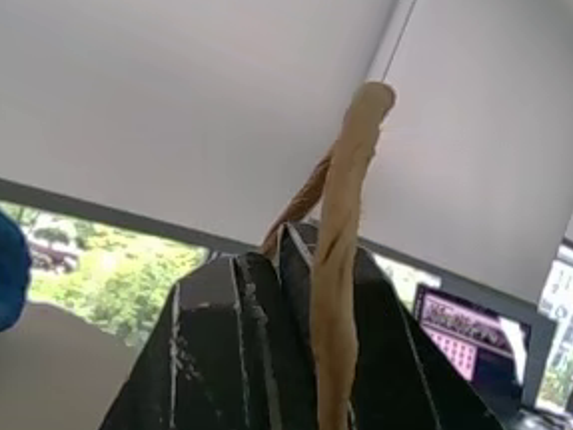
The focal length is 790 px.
Operator: From the spot at (x=372, y=21), how far is the spot at (x=344, y=409)?
(1) 131.2 cm
(2) 468.5 cm
(3) 248.0 cm
Robot: 1
Operator: Could you tell me how far apart the spot at (x=12, y=153) and the spot at (x=220, y=367) really are?
(1) 93.1 cm
(2) 182.2 cm
Robot: 1
Operator: what depth is the spot at (x=344, y=409) at
(1) 11.0 cm
(2) 19.4 cm
(3) 6.3 cm
Robot: 3
Operator: Give an estimate of the distance between the spot at (x=392, y=407) and the spot at (x=194, y=45).
(1) 182.5 cm
(2) 105.2 cm
Robot: 2
Operator: The spot at (x=194, y=45) — depth?
(1) 69.4 cm
(2) 107.6 cm
Robot: 2
Operator: Quick one: depth of the spot at (x=12, y=153)?
(1) 43.7 cm
(2) 93.2 cm
(3) 20.5 cm
Robot: 2
Operator: I want the depth gap: how far behind the spot at (x=220, y=367) is the spot at (x=44, y=85)?
(1) 87.1 cm
(2) 162.8 cm
(3) 46.6 cm
(4) 24.9 cm
Robot: 1
Operator: What's the z-distance of the spot at (x=372, y=21) from the camera?
(1) 62.5 cm
(2) 132.4 cm
(3) 29.5 cm
Robot: 2
